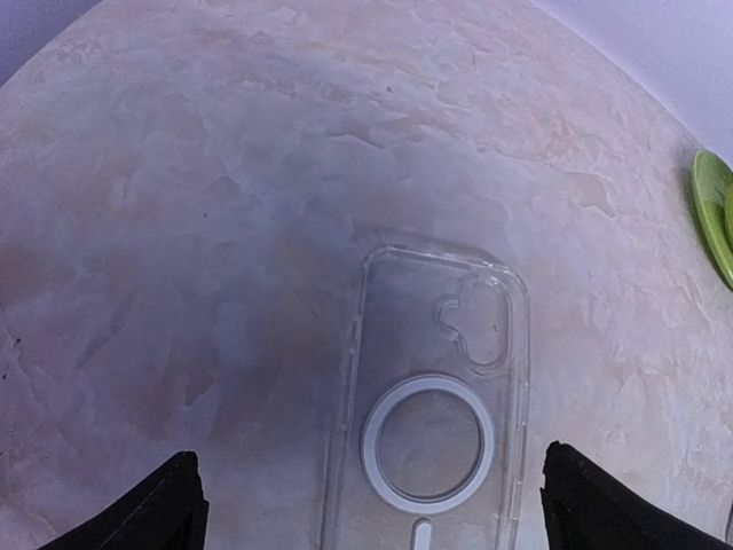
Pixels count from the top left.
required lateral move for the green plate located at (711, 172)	Right
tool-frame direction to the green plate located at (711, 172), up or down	Up
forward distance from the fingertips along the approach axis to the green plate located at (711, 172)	8.5 inches
